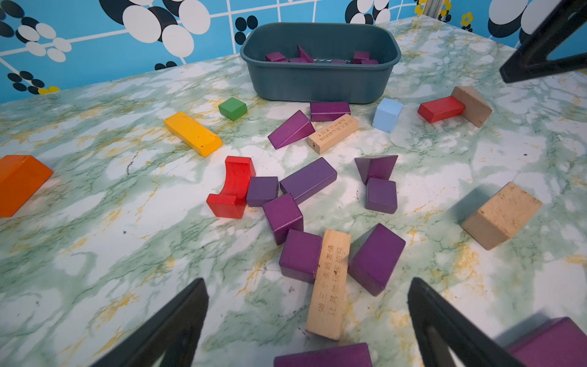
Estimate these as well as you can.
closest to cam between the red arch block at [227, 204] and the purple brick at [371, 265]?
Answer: The purple brick.
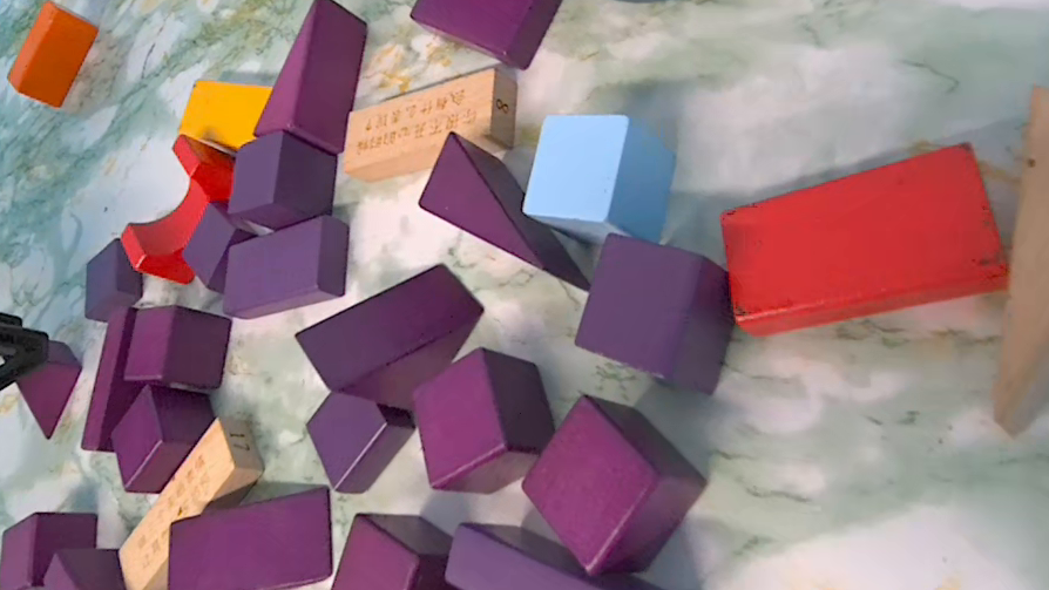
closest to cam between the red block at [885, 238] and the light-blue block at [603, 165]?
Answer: The red block.
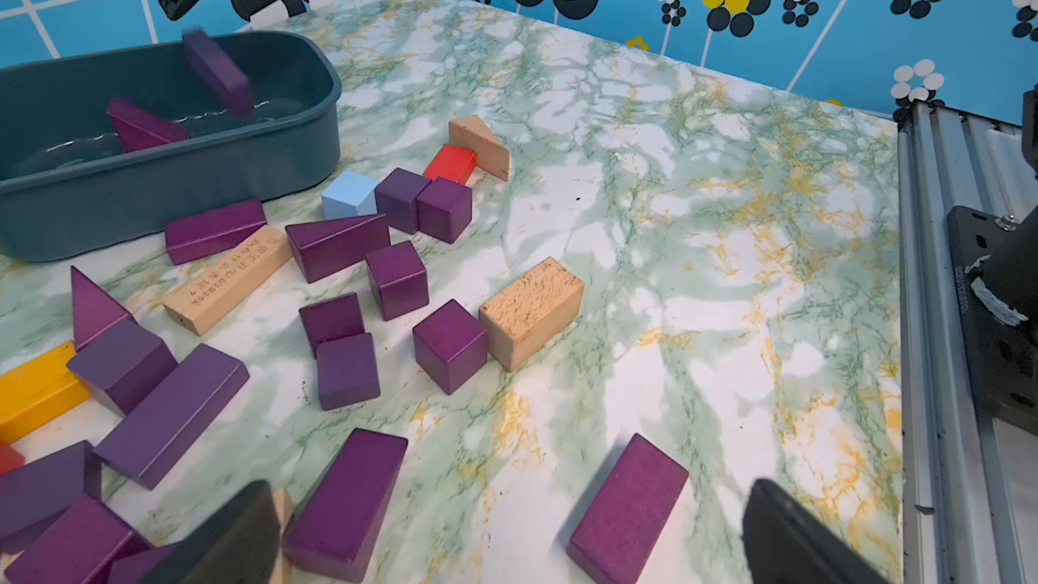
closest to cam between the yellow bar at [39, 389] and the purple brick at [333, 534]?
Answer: The purple brick.
